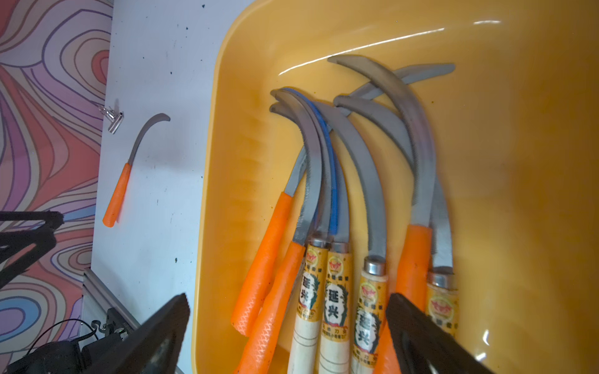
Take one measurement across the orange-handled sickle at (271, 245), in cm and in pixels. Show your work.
True size: about 14.2 cm
Edges: (238, 330), (291, 196)
Size in the image = sqrt((291 - 238)^2 + (330 - 196)^2) = 144 px
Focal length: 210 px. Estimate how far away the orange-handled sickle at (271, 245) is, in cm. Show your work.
Depth = focal length * true size / size in the image = 210 * 14.2 / 144 = 20.7 cm
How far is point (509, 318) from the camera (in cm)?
13.9
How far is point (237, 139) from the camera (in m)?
0.223
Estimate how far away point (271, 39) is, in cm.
20.3
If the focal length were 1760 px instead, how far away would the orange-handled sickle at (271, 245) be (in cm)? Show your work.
Depth = focal length * true size / size in the image = 1760 * 14.2 / 144 = 173.6 cm
